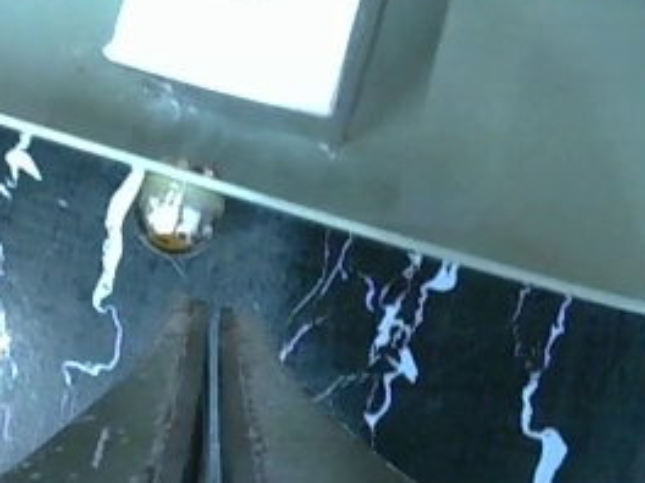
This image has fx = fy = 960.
In this image, the depth of the point at [419, 201] is roughly 10.7 in.
In this image, the depth of the small shiny knob seen at [177, 213] is roughly 9.1 in.
In this image, the depth of the point at [480, 291] is roughly 11.4 in.
In this image, the depth of the point at [150, 279] is roughly 11.7 in.
